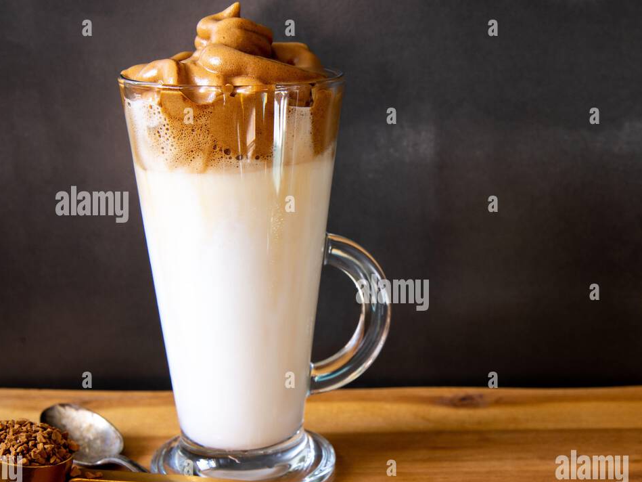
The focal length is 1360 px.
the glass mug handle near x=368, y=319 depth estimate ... 0.503 m
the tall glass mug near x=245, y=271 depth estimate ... 0.458 m
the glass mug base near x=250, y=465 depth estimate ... 0.485 m
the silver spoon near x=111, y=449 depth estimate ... 0.509 m
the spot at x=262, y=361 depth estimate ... 0.475 m
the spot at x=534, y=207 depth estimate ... 0.566 m
